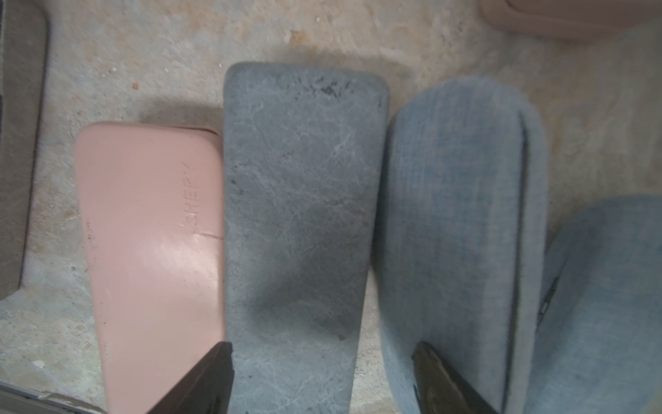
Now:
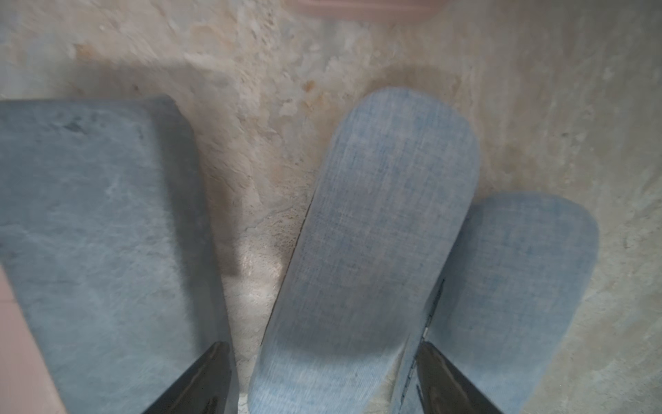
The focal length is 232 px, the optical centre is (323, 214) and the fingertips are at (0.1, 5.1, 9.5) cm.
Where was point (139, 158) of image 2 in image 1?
[371, 123]
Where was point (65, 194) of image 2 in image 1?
[301, 145]
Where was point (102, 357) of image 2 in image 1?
[278, 299]
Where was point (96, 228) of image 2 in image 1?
[315, 179]
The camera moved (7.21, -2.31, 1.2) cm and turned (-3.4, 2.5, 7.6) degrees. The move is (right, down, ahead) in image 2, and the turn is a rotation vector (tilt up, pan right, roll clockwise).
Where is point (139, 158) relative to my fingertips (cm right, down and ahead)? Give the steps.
In image 1: (371, 123)
Lens distortion: small
Without the rotation = (371, 123) rotated by (3.4, -2.5, -7.6) degrees = (348, 102)
Shift in x = 348 − 139 = 209 px
Pixels from centre = 348 − 323 = 25 px
Depth = (focal length × move right − pixels from centre × move ahead) / shift = (232 × 7.21 − 25 × 1.2) / 209 = (1672.72 − 30) / 209 = 1642.72 / 209 = 7.9 cm
Right of the camera = (x − centre x) × depth / focal length = (139 − 323) × 7.9 / 232 = -6.3 cm
Down from the camera = (y − centre y) × depth / focal length = (158 − 214) × 7.9 / 232 = -1.9 cm
Offset = (right, down, depth) − fingertips = (-6.3, -1.9, 7.9) − (0.1, 5.1, 9.5) = (-6.4, -7.0, -1.6) cm
Between the fingers? no
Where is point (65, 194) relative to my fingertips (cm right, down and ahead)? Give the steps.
In image 1: (301, 145)
Lens distortion: small
Without the rotation = (301, 145) rotated by (3.4, -2.5, -7.6) degrees = (280, 134)
Shift in x = 280 − 65 = 215 px
Pixels from centre = 280 − 323 = -43 px
Depth = (focal length × move right − pixels from centre × move ahead) / shift = (232 × 7.21 − (-43) × 1.2) / 215 = (1672.72 − (-51.6)) / 215 = 1724.32 / 215 = 8.0 cm
Right of the camera = (x − centre x) × depth / focal length = (65 − 323) × 8.0 / 232 = -8.9 cm
Down from the camera = (y − centre y) × depth / focal length = (194 − 214) × 8.0 / 232 = -0.7 cm
Offset = (right, down, depth) − fingertips = (-8.9, -0.7, 8.0) − (0.1, 5.1, 9.5) = (-9.0, -5.8, -1.5) cm
Between the fingers? no
